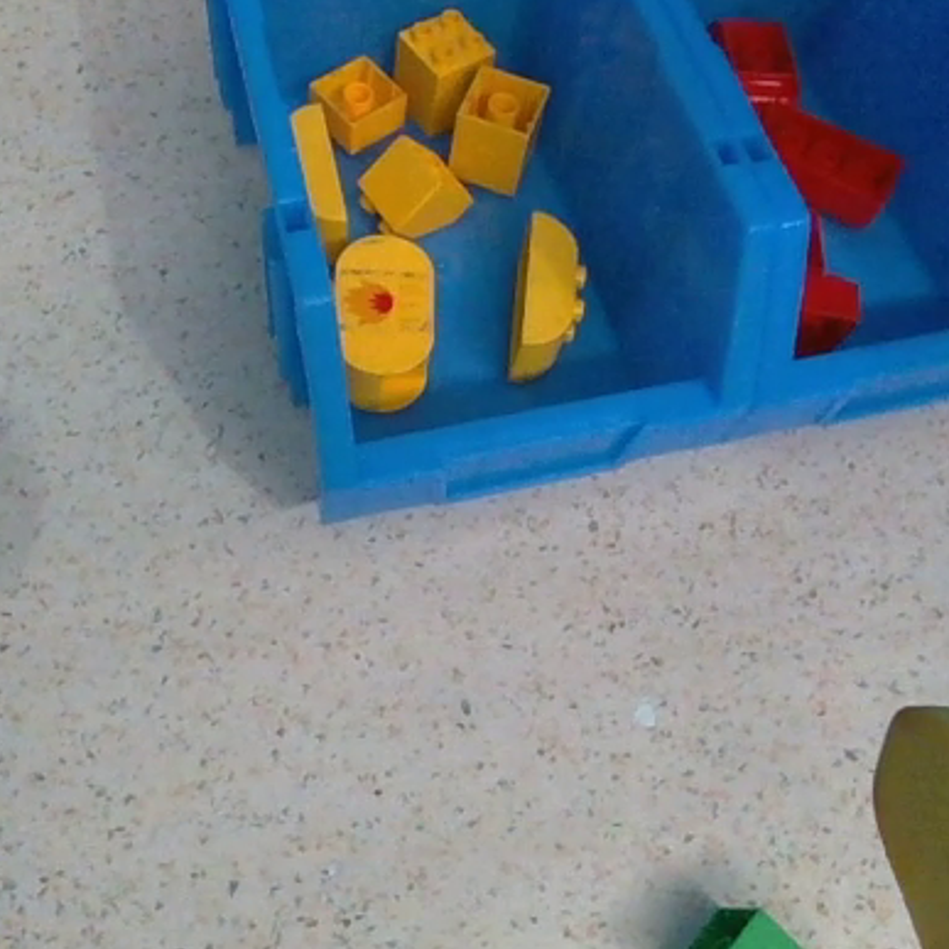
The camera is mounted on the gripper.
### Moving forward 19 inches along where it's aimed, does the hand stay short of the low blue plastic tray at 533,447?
nope

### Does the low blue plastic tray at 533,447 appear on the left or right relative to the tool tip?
Right!

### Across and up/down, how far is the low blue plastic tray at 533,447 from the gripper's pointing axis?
1.8 inches right / 3.4 inches down

